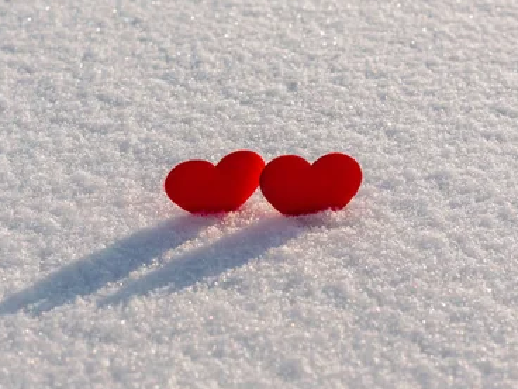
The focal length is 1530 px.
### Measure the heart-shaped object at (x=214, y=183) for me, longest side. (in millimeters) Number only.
39

